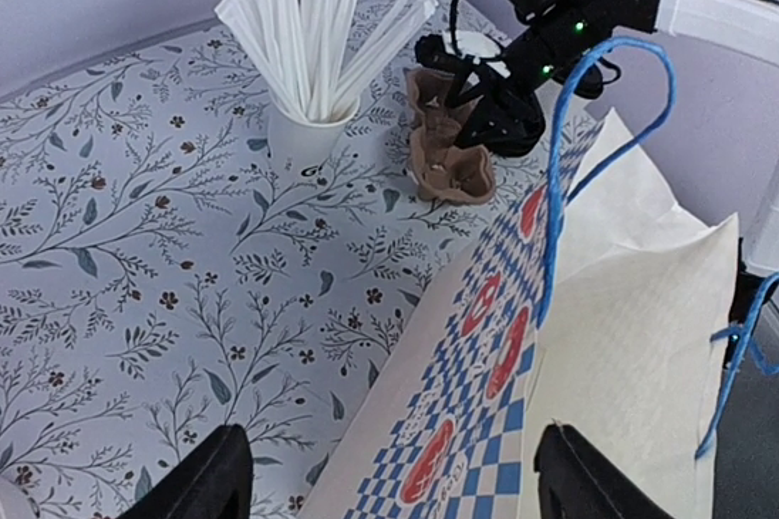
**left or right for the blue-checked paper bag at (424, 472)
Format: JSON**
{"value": "right"}

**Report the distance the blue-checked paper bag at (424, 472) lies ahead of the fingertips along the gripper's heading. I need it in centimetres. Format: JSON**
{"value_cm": 8}

